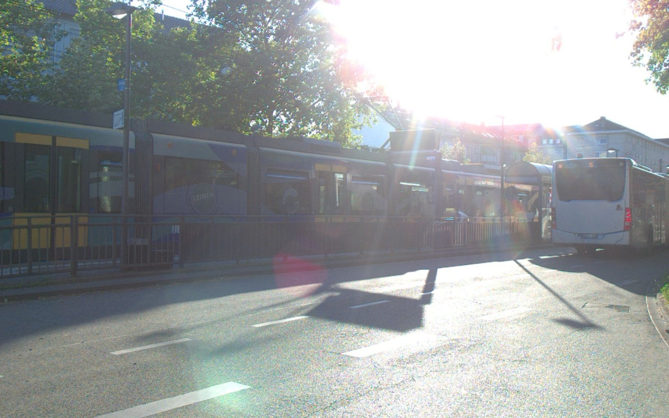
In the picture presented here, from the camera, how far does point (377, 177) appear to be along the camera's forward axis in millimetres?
21674

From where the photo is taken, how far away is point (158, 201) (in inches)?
590

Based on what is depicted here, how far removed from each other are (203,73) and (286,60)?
16.9 feet

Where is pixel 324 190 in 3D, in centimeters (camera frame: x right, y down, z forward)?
(-30, -53, 1977)

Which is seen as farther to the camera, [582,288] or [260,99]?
[260,99]

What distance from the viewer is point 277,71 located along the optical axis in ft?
126

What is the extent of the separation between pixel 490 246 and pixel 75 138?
556 inches

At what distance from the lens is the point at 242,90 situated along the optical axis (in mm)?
41834

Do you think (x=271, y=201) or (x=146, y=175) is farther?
(x=271, y=201)

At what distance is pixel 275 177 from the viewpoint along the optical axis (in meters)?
18.1

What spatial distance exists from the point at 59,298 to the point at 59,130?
4.66 metres

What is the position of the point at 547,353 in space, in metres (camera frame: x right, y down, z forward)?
(2.22, 1.44, 6.85)

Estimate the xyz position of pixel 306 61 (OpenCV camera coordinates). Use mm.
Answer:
(-1645, -8430, 39056)

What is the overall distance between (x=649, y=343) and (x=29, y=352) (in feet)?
22.1

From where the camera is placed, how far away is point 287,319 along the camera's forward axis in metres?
8.46

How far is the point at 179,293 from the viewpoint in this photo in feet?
34.8

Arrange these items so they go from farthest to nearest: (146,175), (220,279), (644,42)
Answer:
(644,42), (146,175), (220,279)

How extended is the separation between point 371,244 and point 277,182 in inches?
124

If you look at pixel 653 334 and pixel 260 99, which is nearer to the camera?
pixel 653 334

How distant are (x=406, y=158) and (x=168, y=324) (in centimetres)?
1671

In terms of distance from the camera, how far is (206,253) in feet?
41.6

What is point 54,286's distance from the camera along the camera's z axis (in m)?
10.1

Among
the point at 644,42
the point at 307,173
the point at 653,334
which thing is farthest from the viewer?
the point at 644,42
